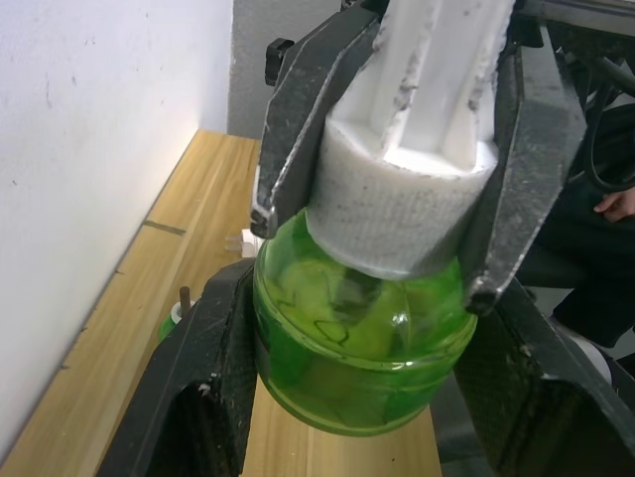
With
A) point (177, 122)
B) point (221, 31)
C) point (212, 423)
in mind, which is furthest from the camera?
point (221, 31)

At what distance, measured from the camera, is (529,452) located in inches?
2.47

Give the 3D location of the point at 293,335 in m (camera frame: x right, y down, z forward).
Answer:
(-0.004, 0.016, 0.064)

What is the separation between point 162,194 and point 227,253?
4.89 inches

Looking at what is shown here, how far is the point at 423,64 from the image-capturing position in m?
0.053

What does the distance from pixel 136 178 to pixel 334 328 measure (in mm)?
390

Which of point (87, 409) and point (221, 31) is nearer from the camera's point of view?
point (87, 409)

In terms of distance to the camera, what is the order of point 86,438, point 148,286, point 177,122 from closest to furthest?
point 86,438 → point 148,286 → point 177,122

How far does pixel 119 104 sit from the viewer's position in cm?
34.1

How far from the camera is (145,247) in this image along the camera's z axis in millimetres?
397

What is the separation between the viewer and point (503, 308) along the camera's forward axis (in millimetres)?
64

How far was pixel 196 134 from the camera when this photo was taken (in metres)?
0.574

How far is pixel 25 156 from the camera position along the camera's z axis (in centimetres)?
23.6

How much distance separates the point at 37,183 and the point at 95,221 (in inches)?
3.20

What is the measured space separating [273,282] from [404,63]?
0.128 feet

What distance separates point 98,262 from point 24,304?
9.2cm

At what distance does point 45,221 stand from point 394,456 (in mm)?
293

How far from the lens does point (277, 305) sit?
6.6 cm

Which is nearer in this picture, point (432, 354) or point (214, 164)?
point (432, 354)

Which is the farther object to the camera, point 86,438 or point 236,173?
point 236,173

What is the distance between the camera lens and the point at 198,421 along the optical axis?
6.0 centimetres

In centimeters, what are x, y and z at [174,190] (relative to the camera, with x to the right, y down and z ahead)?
(-17.0, -5.4, 47.1)

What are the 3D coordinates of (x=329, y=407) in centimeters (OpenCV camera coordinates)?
(0.2, 3.1, 7.1)
